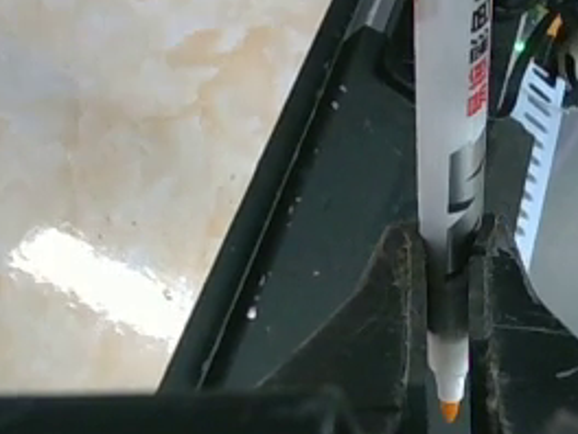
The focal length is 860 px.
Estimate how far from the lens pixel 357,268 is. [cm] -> 36.6 cm
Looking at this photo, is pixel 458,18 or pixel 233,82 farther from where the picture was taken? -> pixel 233,82
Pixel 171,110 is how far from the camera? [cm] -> 34.2 cm
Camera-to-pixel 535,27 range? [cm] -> 46.4 cm
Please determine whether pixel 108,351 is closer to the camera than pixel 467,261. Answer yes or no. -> no
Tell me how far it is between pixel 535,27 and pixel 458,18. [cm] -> 38.8 cm
